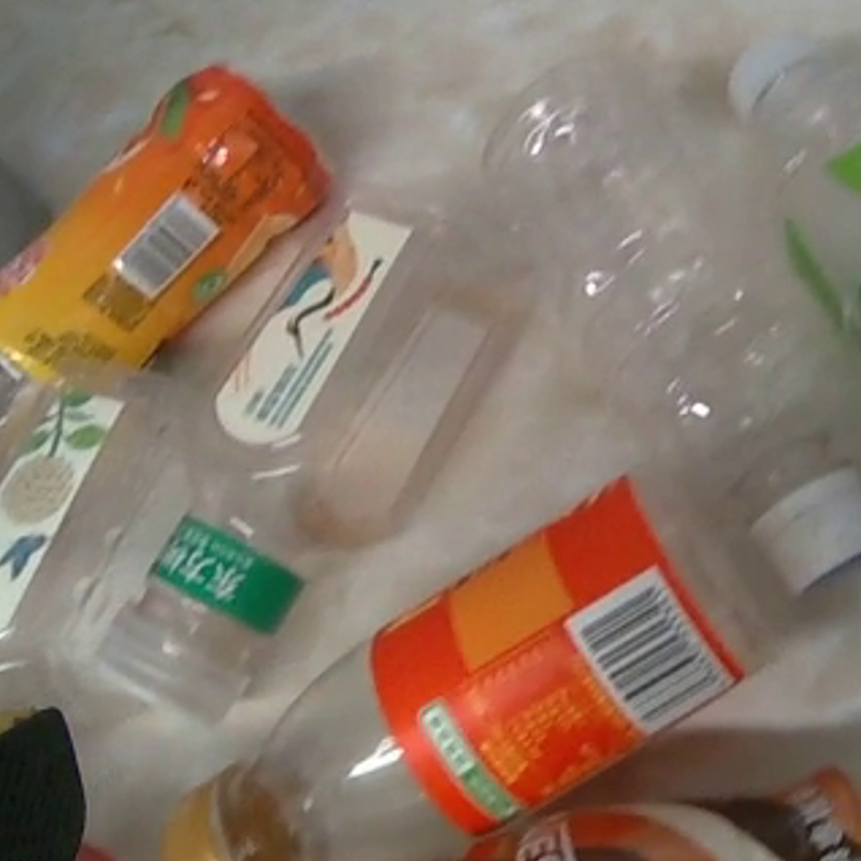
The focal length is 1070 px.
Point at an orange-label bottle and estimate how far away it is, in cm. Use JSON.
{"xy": [217, 174], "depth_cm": 36.3}
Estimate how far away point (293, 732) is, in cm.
26.5
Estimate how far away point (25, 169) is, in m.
0.483
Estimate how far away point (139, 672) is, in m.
0.282
